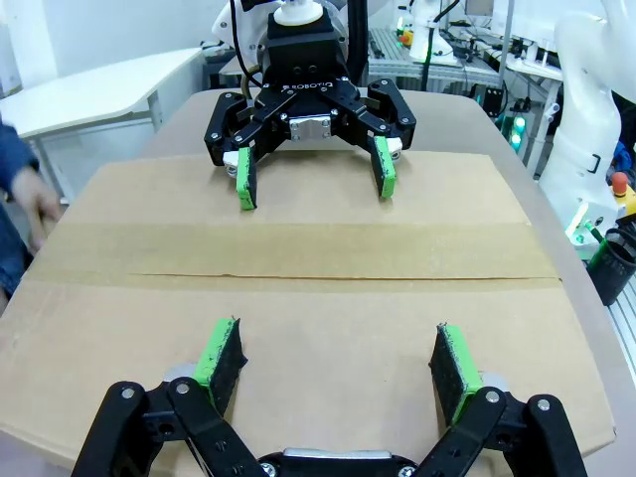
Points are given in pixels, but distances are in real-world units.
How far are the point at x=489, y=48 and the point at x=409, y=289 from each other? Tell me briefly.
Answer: About 192 centimeters, straight-line.
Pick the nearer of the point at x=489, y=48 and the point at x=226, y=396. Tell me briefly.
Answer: Looks like the point at x=226, y=396.
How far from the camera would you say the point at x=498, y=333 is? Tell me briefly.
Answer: Roughly 15 centimeters from the viewpoint.
